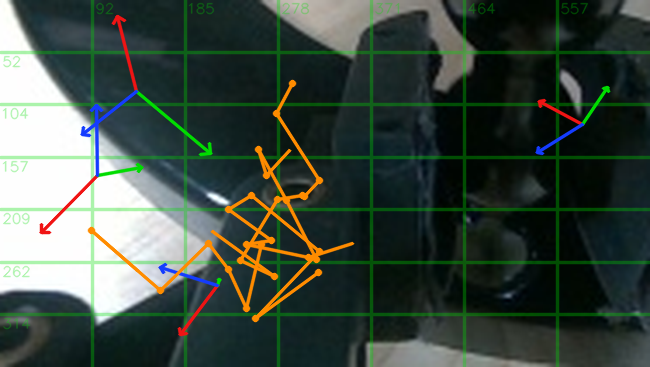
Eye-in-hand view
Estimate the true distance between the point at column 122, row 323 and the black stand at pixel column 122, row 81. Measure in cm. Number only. 6.8
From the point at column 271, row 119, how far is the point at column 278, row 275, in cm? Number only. 6.2
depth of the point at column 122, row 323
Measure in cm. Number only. 7.2
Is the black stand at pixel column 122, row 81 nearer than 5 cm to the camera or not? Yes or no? No
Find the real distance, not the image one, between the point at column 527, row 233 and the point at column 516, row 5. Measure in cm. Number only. 3.4
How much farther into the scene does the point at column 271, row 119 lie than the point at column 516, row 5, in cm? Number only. 4.1
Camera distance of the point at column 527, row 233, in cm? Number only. 10.2
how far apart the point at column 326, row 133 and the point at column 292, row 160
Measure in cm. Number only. 2.7
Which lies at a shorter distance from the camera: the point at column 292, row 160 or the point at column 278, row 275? point at column 278, row 275
